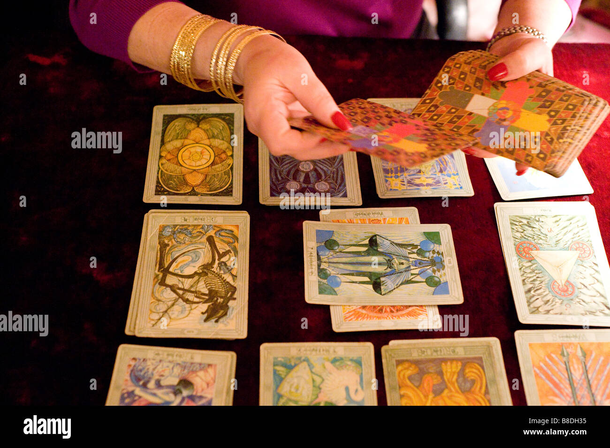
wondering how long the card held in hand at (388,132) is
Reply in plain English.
Around 136 millimetres long.
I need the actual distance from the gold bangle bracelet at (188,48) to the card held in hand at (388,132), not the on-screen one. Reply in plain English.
roughly 177 millimetres
